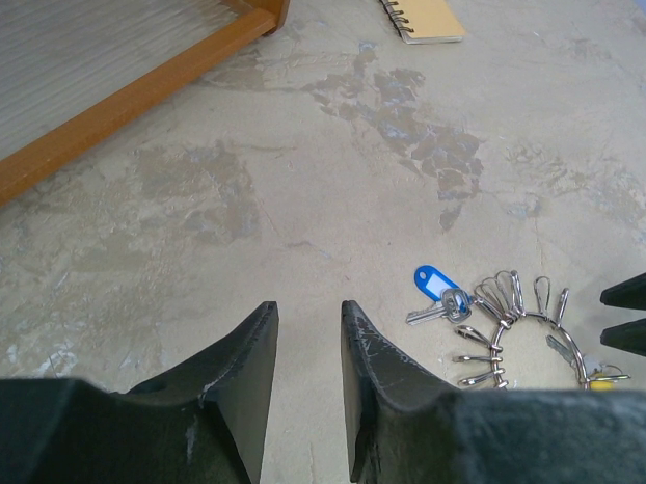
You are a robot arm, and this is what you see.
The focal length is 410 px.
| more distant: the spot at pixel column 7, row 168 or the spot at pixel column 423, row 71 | spot at pixel column 423, row 71 |
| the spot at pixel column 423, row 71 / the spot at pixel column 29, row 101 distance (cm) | 33 |
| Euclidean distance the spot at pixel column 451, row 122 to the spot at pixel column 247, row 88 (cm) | 19 |
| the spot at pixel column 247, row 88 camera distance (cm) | 32 |
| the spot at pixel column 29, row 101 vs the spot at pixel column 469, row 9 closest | spot at pixel column 29, row 101 |
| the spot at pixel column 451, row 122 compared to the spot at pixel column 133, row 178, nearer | spot at pixel column 133, row 178 |
